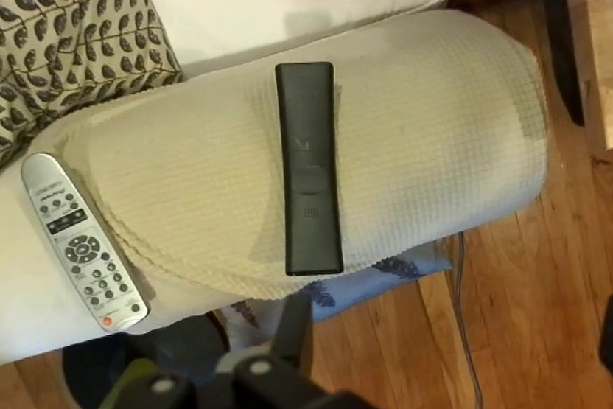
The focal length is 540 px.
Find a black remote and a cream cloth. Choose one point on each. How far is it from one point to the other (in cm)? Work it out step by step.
Black remote: pixel (305, 79), depth ≈ 47.8 cm
Cream cloth: pixel (170, 149), depth ≈ 50.1 cm
Offset in the image plane ≈ 13.9 cm
Depth offset = 50.1 − 47.8 = 2.3 cm
Total distance = √(offset in the image plane² + depth offset²) = √(13.9² + 2.3²) = 14.1 cm
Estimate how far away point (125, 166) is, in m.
0.498
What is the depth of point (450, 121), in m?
0.510
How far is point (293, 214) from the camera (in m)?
0.480
